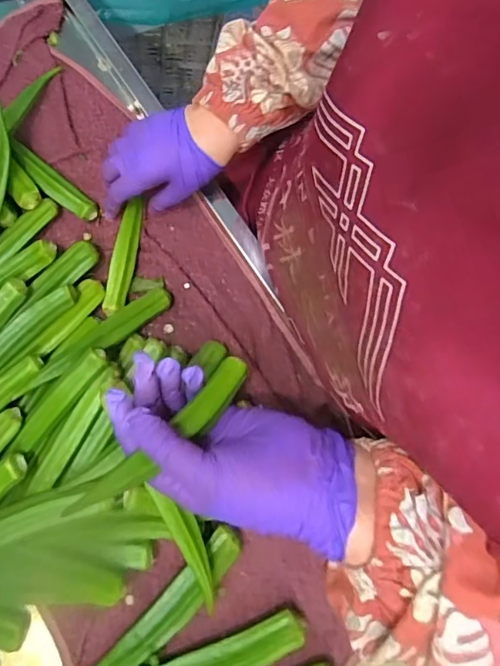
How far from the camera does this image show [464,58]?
191 millimetres

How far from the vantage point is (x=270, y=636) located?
0.438m

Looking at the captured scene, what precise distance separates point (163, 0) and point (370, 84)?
20.68 inches

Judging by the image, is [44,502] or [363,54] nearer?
[363,54]

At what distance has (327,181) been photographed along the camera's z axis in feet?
0.871

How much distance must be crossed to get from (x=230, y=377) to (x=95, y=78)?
325mm

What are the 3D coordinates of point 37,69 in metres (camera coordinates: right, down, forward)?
(-0.215, -0.265, 0.442)

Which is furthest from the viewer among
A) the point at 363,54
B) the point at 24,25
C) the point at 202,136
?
the point at 24,25

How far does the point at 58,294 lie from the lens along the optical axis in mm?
409

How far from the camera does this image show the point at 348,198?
9.85 inches

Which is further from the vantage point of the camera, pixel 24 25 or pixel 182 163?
pixel 24 25

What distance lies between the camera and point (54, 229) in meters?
0.443

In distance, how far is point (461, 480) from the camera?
0.235 m

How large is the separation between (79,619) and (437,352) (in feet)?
1.127

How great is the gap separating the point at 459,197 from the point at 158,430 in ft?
0.675

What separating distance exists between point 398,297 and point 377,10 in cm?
13.6

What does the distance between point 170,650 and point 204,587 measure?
5.6 centimetres

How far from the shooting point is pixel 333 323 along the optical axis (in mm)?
308

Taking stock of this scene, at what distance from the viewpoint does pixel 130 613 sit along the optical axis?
440mm

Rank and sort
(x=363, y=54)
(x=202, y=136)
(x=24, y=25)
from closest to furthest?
(x=363, y=54) → (x=202, y=136) → (x=24, y=25)

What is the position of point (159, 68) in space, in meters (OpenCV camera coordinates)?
(-0.179, -0.532, 0.912)

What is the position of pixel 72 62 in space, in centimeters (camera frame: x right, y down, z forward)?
(-18.2, -27.8, 45.4)
